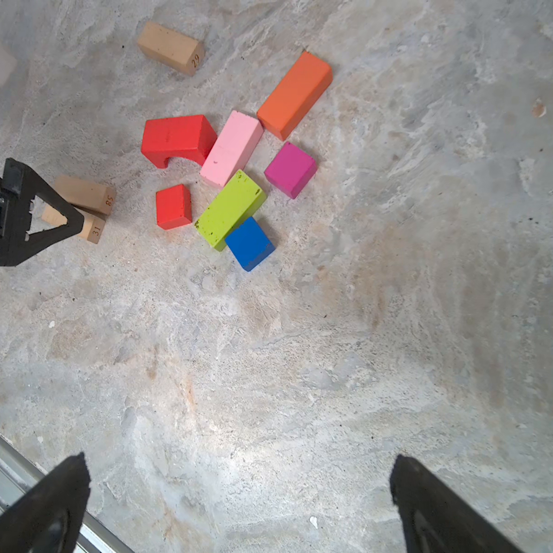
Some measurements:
Which direction, left or right as seen in the image, should the magenta cube seen at (291, 167) be nudged to get it closer to the red block seen at (175, 137)?
left
Suppose the image is mirrored so that its top and bottom trade places. Is the red block seen at (175, 137) then on the right or left side?
left
If the gripper swept sideways toward the magenta cube seen at (291, 167), which of its sides, left or right, would the gripper reach last, as seen from the camera?
right
A horizontal line sweeps up the photo from the bottom edge. Which of the blue cube seen at (249, 243) or the red block seen at (175, 137) does it touch first?
the blue cube
